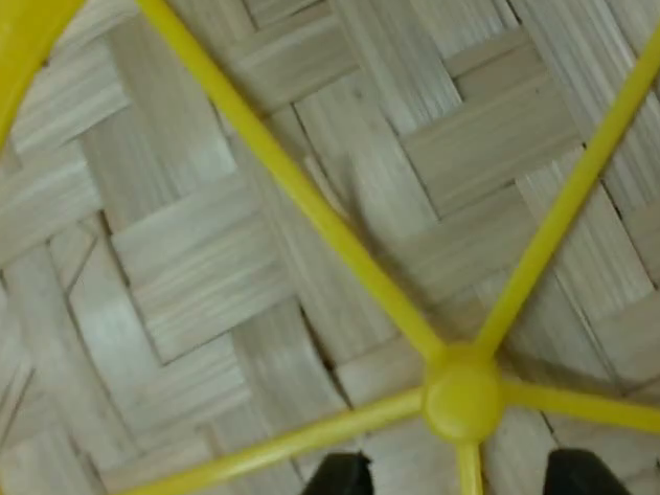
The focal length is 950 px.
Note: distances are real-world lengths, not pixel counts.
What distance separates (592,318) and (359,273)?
43 millimetres

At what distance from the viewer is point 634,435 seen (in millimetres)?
169

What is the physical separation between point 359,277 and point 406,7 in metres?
0.05

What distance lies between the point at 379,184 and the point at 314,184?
0.47 inches

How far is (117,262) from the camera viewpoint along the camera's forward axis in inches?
7.34

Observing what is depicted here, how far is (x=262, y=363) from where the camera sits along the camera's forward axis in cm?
17.8

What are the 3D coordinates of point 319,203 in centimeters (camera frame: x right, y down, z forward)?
(-0.2, -0.8, 17.4)

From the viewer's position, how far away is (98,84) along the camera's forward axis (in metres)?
0.19

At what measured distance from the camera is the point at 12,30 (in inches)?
7.58

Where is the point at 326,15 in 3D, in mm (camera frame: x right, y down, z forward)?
(0, -43, 178)

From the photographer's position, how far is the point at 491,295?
0.17m

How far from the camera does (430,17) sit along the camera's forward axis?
0.17m

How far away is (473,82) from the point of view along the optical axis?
0.563 ft

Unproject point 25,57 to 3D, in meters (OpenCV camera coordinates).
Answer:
(-0.058, -0.037, 0.192)

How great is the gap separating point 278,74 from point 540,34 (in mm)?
48

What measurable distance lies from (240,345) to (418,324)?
0.04 meters

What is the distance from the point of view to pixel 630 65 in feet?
0.55
